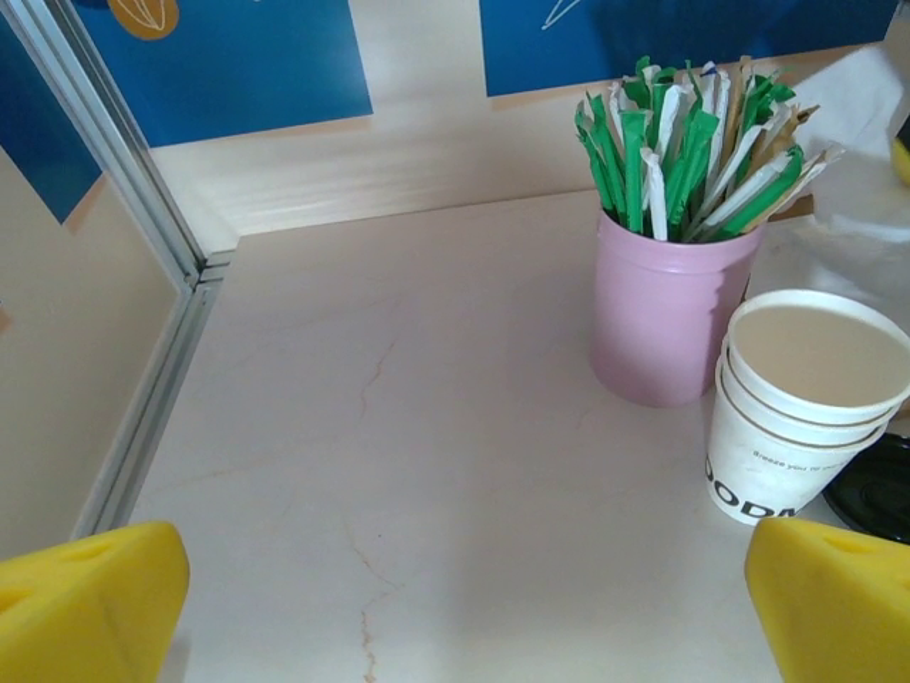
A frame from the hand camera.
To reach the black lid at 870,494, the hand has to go right.
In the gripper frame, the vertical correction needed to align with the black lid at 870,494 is 17.8 cm down.
